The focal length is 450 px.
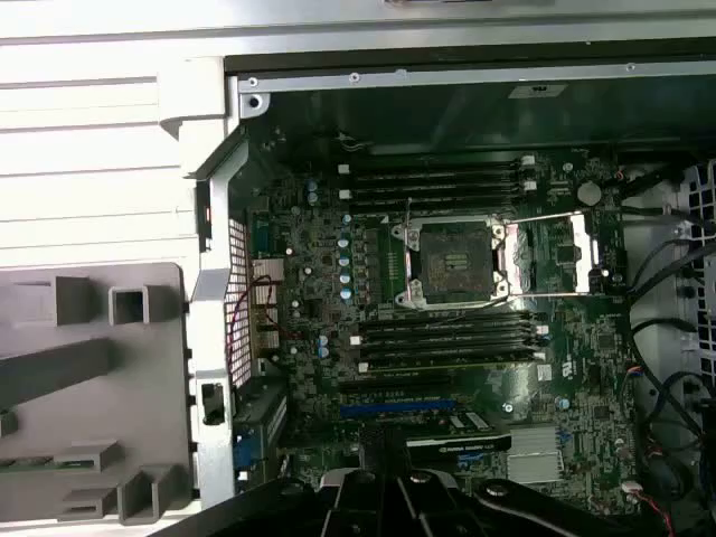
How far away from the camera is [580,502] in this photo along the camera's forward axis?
1.193ft

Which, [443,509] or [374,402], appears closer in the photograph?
[443,509]

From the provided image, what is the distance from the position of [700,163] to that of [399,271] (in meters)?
0.267

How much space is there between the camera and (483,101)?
249 mm

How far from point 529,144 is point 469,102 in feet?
0.449

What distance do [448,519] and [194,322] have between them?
0.156 meters

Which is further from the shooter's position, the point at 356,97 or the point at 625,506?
the point at 625,506

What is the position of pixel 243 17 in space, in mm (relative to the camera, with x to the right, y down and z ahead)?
(-99, -225, 388)

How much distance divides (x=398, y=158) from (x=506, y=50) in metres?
0.154

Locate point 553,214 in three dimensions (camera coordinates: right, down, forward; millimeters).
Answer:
(164, -49, 368)

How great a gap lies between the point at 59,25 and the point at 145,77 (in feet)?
0.289

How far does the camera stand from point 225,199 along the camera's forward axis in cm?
22.7

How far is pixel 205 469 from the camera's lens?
208 millimetres

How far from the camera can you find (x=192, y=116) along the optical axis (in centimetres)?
21.4

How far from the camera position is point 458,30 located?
390mm

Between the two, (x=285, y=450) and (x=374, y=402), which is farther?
(x=374, y=402)

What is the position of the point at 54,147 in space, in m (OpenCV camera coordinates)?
(-0.262, -0.109, 0.381)

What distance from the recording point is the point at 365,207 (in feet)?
1.186

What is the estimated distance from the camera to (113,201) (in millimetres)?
381

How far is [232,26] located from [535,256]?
329mm

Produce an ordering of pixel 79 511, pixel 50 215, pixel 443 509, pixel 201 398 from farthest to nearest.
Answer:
1. pixel 50 215
2. pixel 79 511
3. pixel 201 398
4. pixel 443 509

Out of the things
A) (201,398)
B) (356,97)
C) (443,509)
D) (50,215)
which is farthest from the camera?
(50,215)

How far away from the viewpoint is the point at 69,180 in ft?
1.248
